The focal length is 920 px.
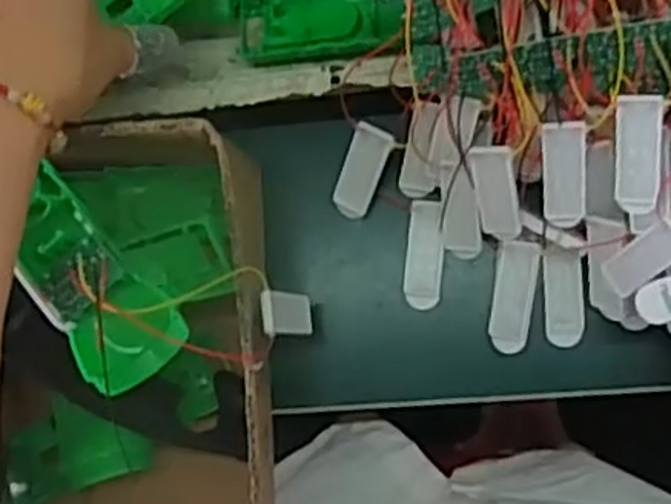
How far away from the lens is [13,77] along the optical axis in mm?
362

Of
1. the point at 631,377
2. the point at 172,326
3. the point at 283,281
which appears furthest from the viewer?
the point at 283,281

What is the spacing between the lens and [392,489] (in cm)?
53.2

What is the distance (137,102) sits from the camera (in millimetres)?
489

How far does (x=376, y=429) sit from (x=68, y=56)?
29.0 cm

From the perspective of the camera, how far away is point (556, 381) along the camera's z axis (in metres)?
0.485

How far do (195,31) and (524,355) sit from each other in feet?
0.826

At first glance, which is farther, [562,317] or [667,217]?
[562,317]

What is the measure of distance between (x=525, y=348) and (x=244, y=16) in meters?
0.231

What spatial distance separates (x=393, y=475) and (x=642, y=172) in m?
0.226

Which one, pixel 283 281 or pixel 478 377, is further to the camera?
pixel 283 281

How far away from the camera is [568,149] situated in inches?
17.08

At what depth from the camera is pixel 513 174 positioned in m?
0.454

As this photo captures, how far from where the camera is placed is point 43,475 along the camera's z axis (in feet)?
1.618

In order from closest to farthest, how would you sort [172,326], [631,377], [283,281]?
[172,326]
[631,377]
[283,281]

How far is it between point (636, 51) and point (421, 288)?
0.166 meters

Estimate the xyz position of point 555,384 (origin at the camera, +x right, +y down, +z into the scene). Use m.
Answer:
(0.115, 0.070, 0.485)

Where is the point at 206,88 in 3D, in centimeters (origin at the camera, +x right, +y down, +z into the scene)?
(-6.8, -8.6, 48.6)

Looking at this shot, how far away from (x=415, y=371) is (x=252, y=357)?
4.37 inches

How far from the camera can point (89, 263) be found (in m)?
0.419

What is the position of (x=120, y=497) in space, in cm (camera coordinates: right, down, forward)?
(-11.6, 13.2, 49.9)

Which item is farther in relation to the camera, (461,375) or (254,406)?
(461,375)

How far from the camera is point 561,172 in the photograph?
44.3cm
